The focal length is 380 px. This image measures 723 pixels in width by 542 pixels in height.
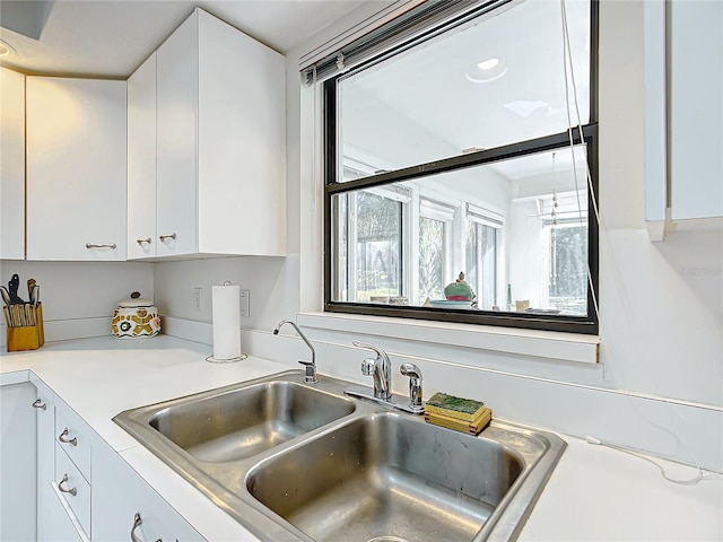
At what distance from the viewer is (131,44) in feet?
5.20

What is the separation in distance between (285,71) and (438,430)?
1.51 metres

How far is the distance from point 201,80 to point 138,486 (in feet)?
4.14

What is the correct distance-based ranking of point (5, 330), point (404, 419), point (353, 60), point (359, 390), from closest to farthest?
point (404, 419)
point (359, 390)
point (353, 60)
point (5, 330)

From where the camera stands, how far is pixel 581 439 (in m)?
0.86

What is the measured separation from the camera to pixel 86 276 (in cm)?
218

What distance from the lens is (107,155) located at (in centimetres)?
184

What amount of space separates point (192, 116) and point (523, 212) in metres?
1.20

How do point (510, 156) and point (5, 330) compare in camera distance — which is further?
point (5, 330)

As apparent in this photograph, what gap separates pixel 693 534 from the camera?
1.89 ft

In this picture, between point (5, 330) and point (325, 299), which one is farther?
point (5, 330)

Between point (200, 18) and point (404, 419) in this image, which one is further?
point (200, 18)

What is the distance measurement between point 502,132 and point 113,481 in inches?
54.1

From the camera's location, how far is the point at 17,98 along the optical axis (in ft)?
5.61

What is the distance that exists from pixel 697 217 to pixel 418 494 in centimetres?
82

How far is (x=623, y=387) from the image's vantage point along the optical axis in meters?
0.84

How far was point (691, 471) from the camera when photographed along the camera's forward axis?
74cm

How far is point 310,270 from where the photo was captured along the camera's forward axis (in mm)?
1578

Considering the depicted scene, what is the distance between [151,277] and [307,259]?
142 centimetres

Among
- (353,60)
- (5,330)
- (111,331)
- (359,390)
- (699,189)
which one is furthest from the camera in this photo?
(111,331)

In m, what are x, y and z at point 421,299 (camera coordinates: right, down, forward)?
(0.23, 0.11, 1.46)

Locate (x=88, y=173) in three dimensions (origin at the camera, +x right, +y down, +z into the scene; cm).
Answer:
(-130, -46, 182)

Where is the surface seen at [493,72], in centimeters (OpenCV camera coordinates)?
(44, -66, 127)
